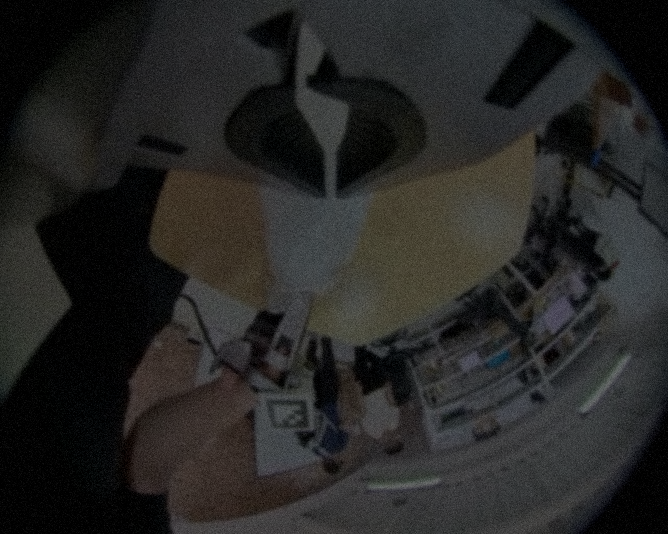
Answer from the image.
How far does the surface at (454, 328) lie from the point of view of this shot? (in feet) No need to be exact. 8
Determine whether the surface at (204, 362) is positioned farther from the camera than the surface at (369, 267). yep
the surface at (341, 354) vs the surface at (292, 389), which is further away surface at (341, 354)
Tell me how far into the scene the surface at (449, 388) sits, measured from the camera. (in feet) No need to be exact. 6
